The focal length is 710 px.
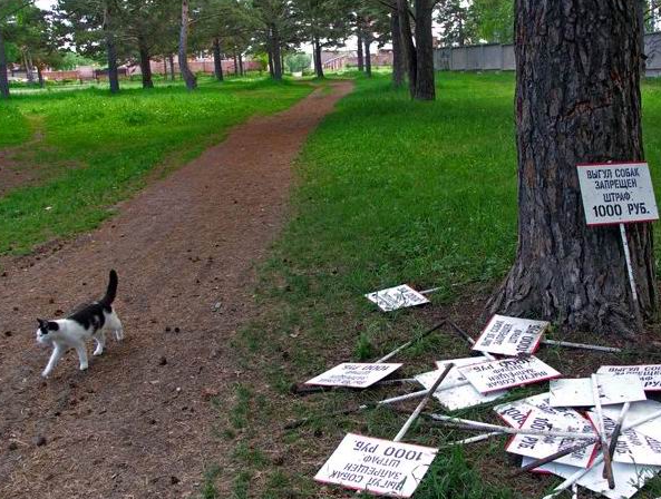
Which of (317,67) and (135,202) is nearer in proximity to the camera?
(135,202)

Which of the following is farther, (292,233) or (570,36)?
(292,233)

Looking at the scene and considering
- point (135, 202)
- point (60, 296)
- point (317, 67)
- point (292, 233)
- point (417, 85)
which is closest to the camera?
point (60, 296)

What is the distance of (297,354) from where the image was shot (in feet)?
16.2

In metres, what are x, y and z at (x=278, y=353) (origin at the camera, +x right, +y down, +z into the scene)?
(-0.36, 0.73, 4.98)

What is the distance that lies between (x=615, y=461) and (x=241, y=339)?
284 cm

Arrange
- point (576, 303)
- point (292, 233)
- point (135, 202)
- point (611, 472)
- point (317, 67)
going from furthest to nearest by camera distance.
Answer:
point (317, 67) > point (135, 202) > point (292, 233) > point (576, 303) > point (611, 472)

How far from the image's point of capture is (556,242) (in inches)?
183

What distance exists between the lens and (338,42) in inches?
2327

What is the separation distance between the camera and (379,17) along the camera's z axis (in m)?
38.2

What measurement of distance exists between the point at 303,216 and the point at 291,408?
4866 mm

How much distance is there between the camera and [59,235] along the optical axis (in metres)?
8.89

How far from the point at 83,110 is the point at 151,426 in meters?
23.2

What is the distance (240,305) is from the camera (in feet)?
19.7

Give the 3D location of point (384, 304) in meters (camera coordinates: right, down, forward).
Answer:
(0.42, 0.43, 5.52)

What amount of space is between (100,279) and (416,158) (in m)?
6.14

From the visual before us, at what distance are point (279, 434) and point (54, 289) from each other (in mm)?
3867

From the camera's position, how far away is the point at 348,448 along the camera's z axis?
144 inches

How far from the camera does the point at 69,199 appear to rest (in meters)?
10.9

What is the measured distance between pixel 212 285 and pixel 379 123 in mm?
11356

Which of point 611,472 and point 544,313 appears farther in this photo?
point 544,313

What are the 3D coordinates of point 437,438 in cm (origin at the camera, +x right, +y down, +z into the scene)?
(55, 97, 367)

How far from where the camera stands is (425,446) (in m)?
3.59
